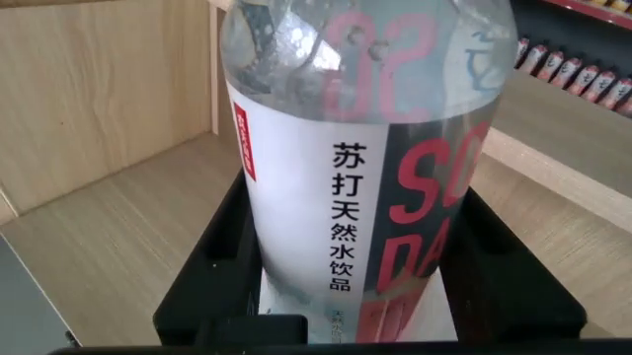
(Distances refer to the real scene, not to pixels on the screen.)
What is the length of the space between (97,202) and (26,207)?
0.256ft

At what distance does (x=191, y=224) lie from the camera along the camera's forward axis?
44.5 centimetres

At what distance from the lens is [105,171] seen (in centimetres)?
47.6

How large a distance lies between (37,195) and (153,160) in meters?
0.153

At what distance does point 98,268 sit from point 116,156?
0.192m

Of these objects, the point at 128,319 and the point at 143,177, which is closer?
the point at 128,319

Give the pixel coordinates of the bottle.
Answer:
(365,148)

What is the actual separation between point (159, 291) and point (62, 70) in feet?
0.935

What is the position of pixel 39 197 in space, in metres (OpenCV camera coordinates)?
(-0.367, 0.027, 0.419)

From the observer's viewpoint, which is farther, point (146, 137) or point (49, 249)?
point (146, 137)

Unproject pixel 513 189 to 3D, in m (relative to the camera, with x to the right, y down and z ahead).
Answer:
(0.216, 0.014, 0.347)

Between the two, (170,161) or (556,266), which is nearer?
(556,266)

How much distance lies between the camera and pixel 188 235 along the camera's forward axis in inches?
17.01

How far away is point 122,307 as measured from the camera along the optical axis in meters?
0.349

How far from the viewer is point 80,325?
0.327 meters

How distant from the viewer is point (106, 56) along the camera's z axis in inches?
15.86

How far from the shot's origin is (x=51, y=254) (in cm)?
37.1

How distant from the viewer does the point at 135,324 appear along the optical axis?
0.339 m
